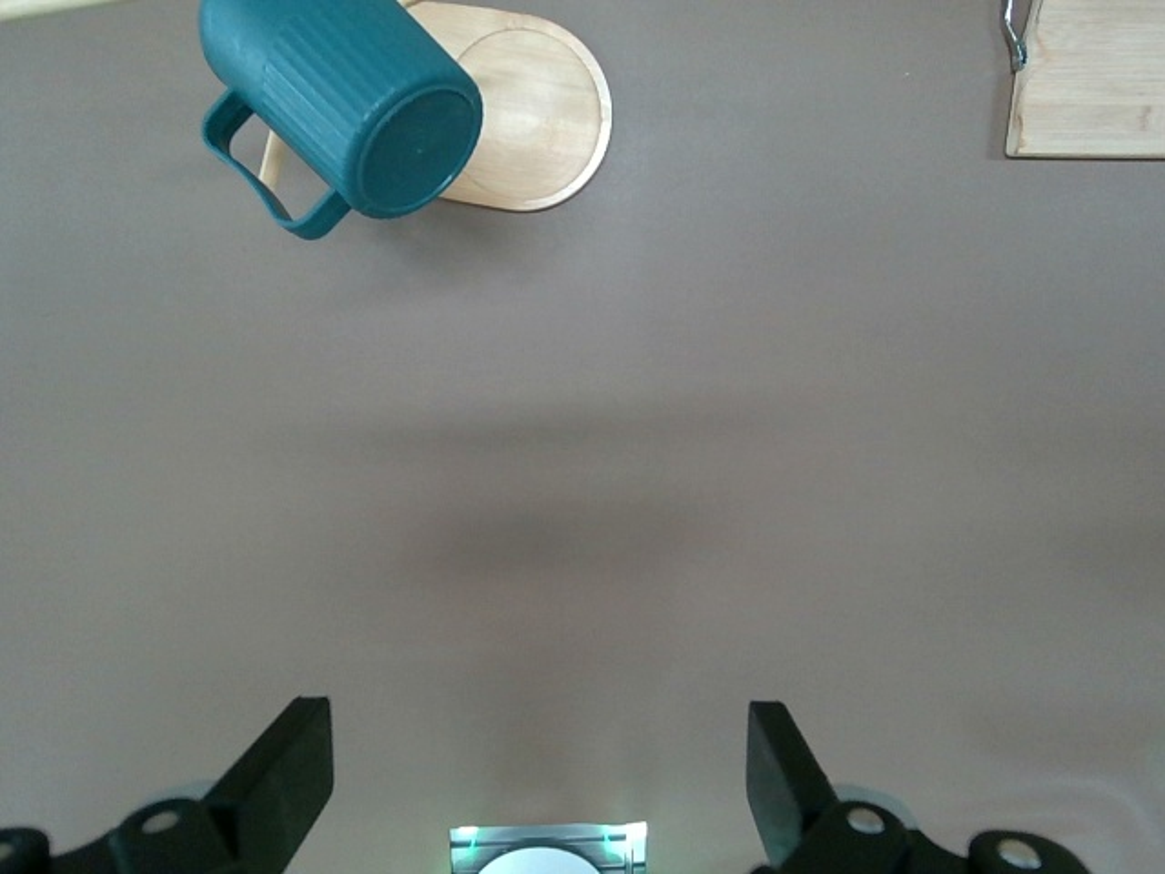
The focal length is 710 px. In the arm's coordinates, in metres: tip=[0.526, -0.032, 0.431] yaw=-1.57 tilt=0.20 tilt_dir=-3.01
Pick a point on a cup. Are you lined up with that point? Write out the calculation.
Cup: pixel (346, 77)
Where the gripper would land: (560, 370)
Error right in the picture ≈ -0.078 m
Error up in the picture ≈ 0.170 m
Picture right, in the arm's axes = (cos(yaw), sin(yaw)) = (cos(-1.57), sin(-1.57)) = (0.001, -1.000)
Picture up, in the arm's axes = (-sin(yaw), cos(yaw)) = (1.000, 0.001)
Move = error right * picture right + error up * picture up = -0.078 * (0.001, -1.000) + 0.170 * (1.000, 0.001) = (0.170, 0.078) m
Target = tip + move = (0.526, -0.032) + (0.170, 0.078) = (0.696, 0.046) m
Length of the move = sqrt(0.170^2 + 0.078^2) = 0.187 m
Lined up (within 0.02 m)? 0.187 >= 0.02, so no
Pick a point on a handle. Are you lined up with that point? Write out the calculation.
Handle: pixel (228, 113)
Where the gripper would land: (560, 370)
Error right in the picture ≈ -0.147 m
Error up in the picture ≈ 0.165 m
Picture right, in the arm's axes = (cos(yaw), sin(yaw)) = (cos(-1.57), sin(-1.57)) = (0.001, -1.000)
Picture up, in the arm's axes = (-sin(yaw), cos(yaw)) = (1.000, 0.001)
Move = error right * picture right + error up * picture up = -0.147 * (0.001, -1.000) + 0.165 * (1.000, 0.001) = (0.165, 0.147) m
Target = tip + move = (0.526, -0.032) + (0.165, 0.147) = (0.691, 0.115) m
Length of the move = sqrt(0.165^2 + 0.147^2) = 0.221 m
Lined up (within 0.02 m)? 0.221 >= 0.02, so no
